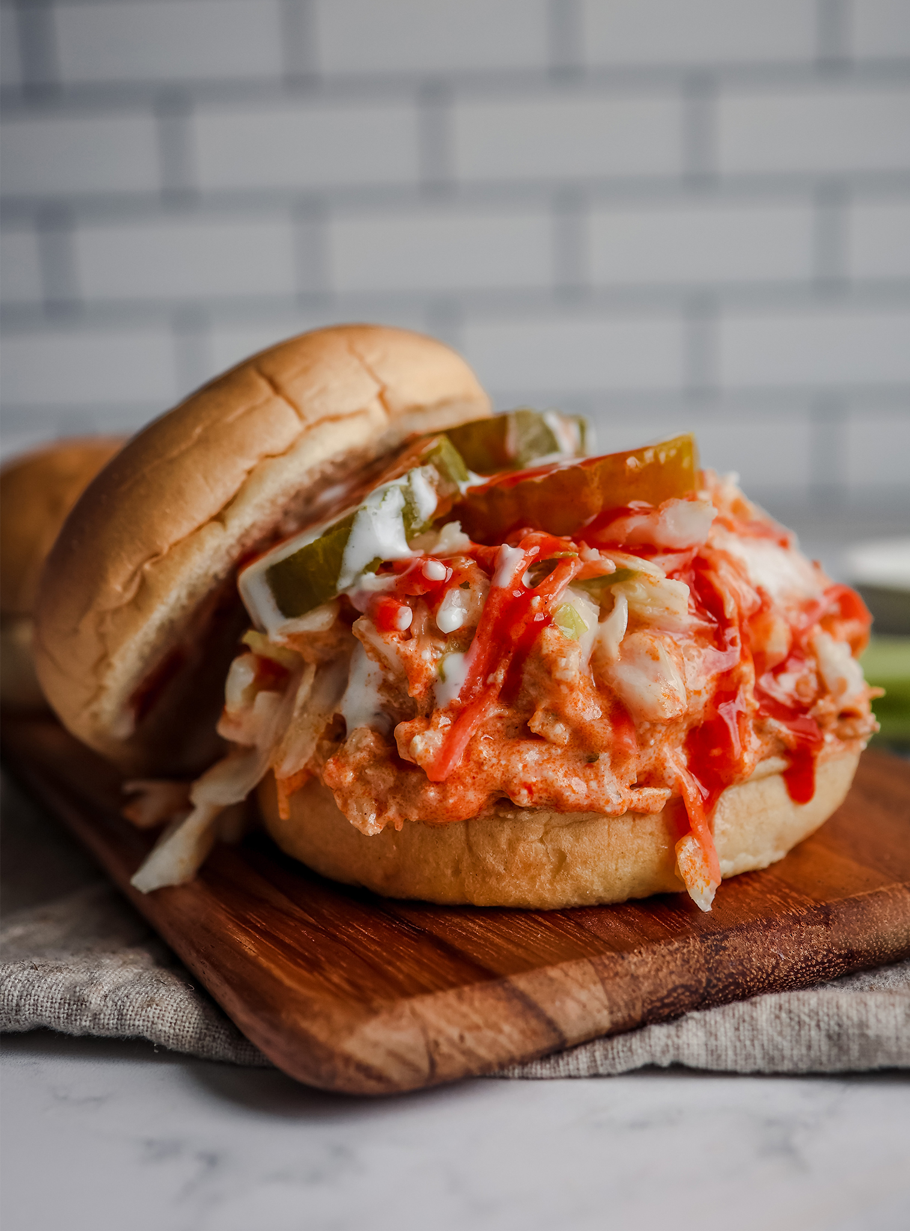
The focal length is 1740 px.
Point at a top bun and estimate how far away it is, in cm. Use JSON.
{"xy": [217, 517], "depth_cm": 31.3}
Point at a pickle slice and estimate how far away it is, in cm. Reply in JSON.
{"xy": [579, 490], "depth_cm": 31.1}
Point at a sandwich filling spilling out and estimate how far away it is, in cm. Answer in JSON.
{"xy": [527, 651], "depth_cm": 29.8}
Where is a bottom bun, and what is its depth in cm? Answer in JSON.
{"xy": [549, 846], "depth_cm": 29.9}
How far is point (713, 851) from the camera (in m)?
0.301
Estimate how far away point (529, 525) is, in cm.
31.6
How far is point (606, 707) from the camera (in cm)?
29.8
